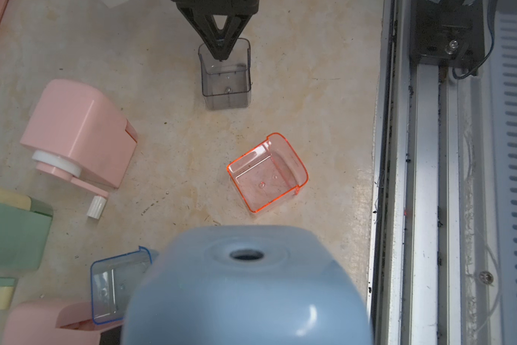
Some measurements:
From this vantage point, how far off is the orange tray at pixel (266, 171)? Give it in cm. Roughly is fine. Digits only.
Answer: 25
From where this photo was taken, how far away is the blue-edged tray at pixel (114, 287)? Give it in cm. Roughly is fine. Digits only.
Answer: 23
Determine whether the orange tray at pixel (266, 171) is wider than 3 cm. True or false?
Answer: True
